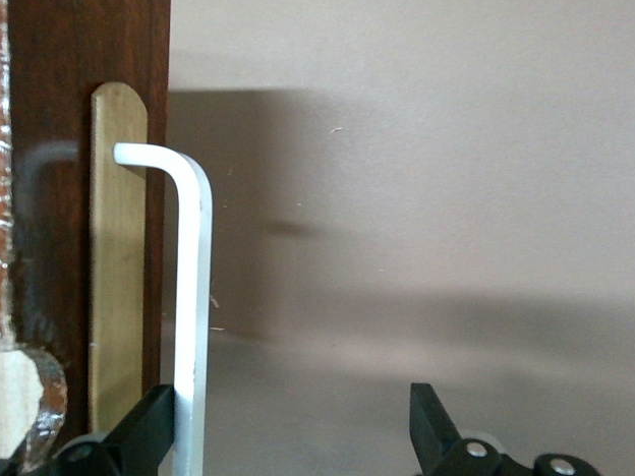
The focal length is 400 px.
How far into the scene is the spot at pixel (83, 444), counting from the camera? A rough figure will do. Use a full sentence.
Relative to the camera, the spot at pixel (83, 444) sits at a depth of 11 cm.
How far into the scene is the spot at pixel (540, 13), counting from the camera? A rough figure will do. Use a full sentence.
Relative to the camera, the spot at pixel (540, 13) sits at a depth of 23 cm.
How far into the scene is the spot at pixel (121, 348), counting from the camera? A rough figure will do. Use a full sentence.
Relative to the camera, the spot at pixel (121, 348) sits at a depth of 15 cm.
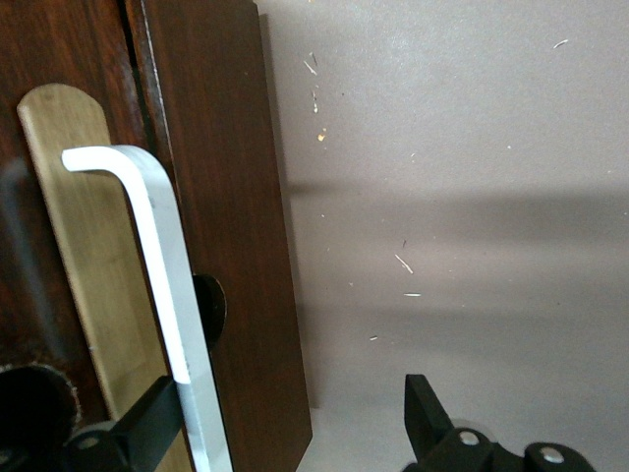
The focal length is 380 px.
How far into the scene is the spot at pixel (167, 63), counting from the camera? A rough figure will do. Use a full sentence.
Relative to the camera, the spot at pixel (167, 63) sits at a depth of 16 cm.
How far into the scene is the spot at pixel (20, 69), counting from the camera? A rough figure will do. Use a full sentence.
Relative to the camera, the spot at pixel (20, 69) sits at a depth of 11 cm.
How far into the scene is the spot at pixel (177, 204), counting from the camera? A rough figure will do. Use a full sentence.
Relative to the camera, the spot at pixel (177, 204) sits at a depth of 17 cm.
